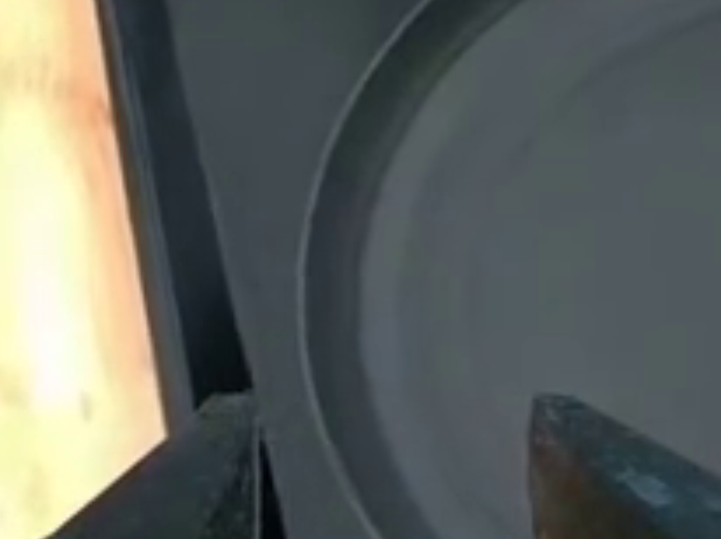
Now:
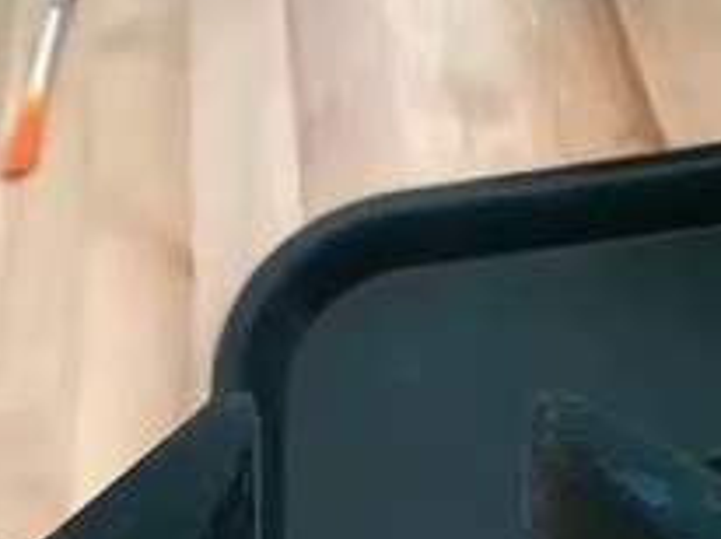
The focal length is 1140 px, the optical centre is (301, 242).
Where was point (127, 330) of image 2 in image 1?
[56, 196]
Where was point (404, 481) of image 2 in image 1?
[366, 288]
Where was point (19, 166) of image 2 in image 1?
out of view
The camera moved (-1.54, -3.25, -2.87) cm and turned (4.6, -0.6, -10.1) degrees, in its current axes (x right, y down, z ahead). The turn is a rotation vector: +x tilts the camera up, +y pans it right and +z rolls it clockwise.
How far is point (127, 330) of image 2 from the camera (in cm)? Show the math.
In image 1: (56, 196)
Lens distortion: small
With the camera's turn undone = (56, 196) rotated by (-4.6, 0.6, 10.1) degrees = (73, 246)
Parallax in y = 246 - 330 = -84 px
Pixels from centre = 246 - 242 = 4 px
Depth = (focal length × move down - pixels from centre × move ahead) / parallax = (1140 × (-3.25) - 4 × (-2.87)) / (-84) = (-3705 - (-11.48)) / (-84) = -3693.52 / (-84) = 44.0 cm
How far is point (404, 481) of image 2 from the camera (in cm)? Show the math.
In image 1: (366, 288)
Lens distortion: small
With the camera's turn undone = (366, 288) rotated by (-4.6, 0.6, 10.1) degrees = (361, 392)
Parallax in y = 392 - 481 = -89 px
Pixels from centre = 392 - 242 = 150 px
Depth = (focal length × move down - pixels from centre × move ahead) / parallax = (1140 × (-3.25) - 150 × (-2.87)) / (-89) = (-3705 - (-430.5)) / (-89) = -3274.5 / (-89) = 36.8 cm
